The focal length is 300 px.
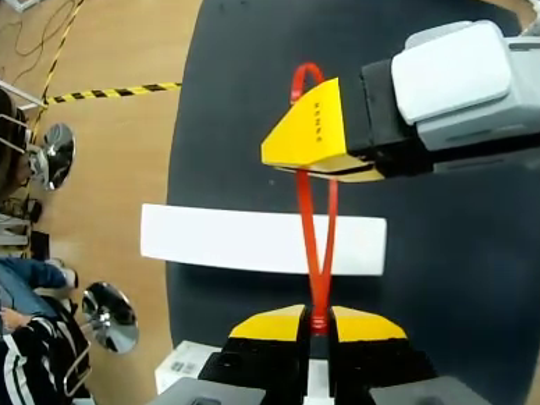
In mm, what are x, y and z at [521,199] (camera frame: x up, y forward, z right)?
(-4, 374, 428)

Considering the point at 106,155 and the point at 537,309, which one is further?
the point at 106,155

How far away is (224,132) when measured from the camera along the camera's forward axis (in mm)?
435

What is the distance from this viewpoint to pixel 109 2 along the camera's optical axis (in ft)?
4.62

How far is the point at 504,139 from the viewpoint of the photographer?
7.0cm

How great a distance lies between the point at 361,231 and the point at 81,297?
1592 mm

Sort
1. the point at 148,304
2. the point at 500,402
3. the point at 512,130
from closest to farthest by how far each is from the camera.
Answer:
the point at 512,130 → the point at 500,402 → the point at 148,304

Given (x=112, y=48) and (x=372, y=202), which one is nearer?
(x=372, y=202)

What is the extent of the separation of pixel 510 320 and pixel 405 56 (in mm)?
547

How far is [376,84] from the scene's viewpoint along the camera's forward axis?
7.5 cm

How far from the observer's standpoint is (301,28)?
0.43 m

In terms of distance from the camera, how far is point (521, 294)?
0.36 metres

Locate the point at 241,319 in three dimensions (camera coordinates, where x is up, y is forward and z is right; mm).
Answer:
(-174, 417, -47)

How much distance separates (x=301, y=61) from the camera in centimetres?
42.9

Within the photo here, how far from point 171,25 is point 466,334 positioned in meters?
1.73

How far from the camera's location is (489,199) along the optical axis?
383mm

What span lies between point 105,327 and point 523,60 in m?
1.66
